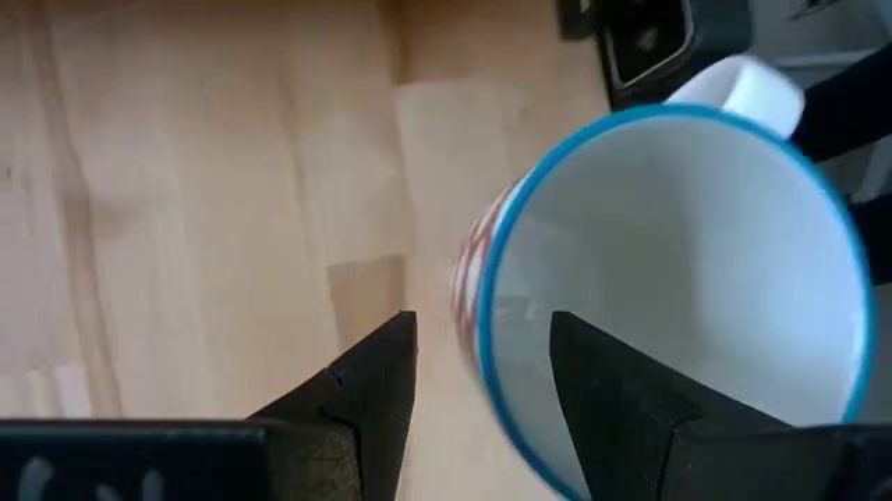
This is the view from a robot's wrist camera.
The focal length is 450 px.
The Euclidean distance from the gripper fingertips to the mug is 6 cm.
